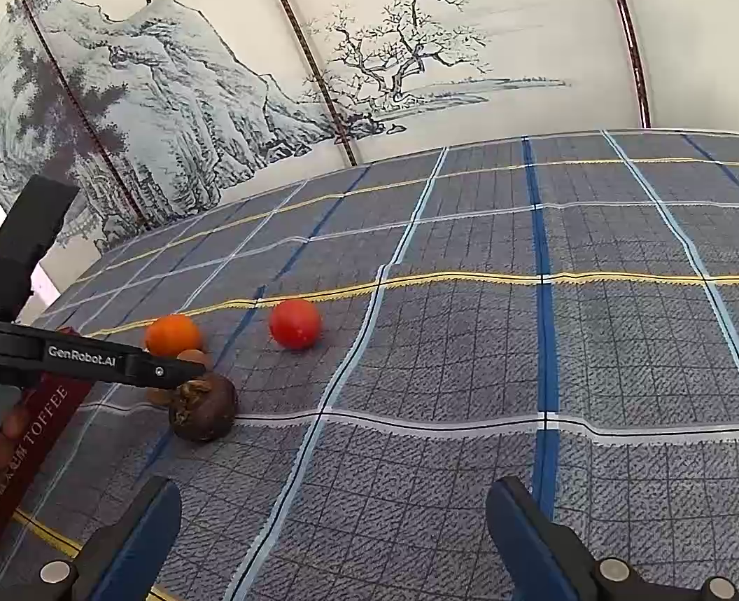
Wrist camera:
Input: distance camera the spot at 416,38
A. 56.8cm
B. 87.0cm
Output: A.
Input: I want to know how far the tin at 36,442 is from the camera.
A. 11.8cm
B. 24.9cm
C. 5.6cm
Output: B.
Input: The painted folding screen at 196,78 is less than 30cm from camera, true?
A. Yes
B. No
Output: B.
Input: Now find how far the tin at 36,442 is from the painted folding screen at 196,78.
A. 39.7cm
B. 66.4cm
Output: B.
Input: Is it the spot at 620,496 or the spot at 107,272 that's farther from the camera?
A. the spot at 107,272
B. the spot at 620,496
Output: A.
